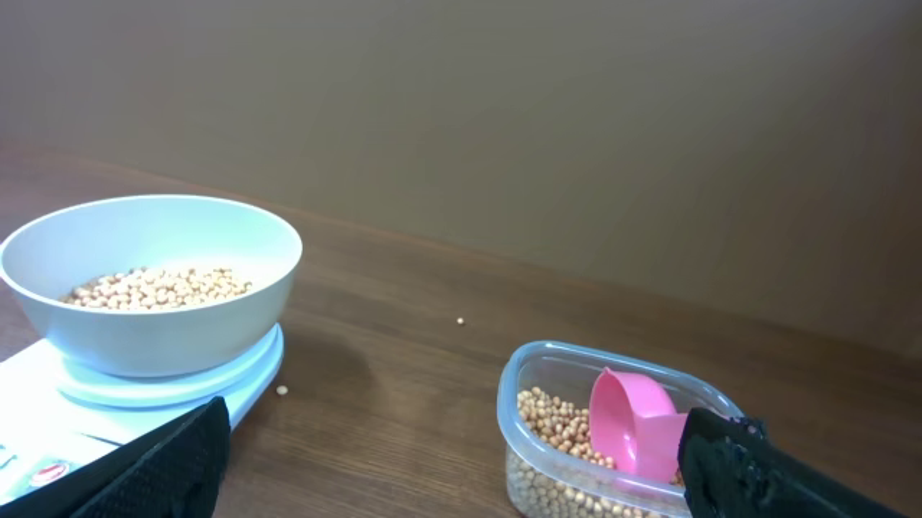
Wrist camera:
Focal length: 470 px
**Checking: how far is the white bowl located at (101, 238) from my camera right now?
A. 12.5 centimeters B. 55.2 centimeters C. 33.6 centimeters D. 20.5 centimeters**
C

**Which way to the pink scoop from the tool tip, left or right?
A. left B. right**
B

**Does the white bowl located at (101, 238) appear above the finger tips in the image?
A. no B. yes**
B

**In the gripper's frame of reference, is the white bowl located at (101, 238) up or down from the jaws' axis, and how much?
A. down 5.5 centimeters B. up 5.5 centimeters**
A

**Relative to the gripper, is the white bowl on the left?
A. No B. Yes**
B

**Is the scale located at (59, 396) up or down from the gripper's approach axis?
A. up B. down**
B

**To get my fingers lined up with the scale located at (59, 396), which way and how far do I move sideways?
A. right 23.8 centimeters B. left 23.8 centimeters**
B

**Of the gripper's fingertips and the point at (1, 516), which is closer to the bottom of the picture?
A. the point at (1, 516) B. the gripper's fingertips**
A

